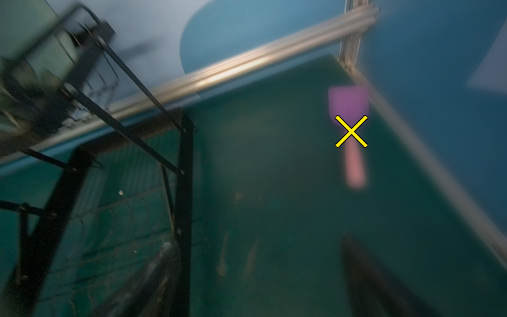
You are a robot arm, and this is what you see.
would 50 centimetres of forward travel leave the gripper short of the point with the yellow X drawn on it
No

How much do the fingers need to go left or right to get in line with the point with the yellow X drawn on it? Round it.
Right: 17 centimetres

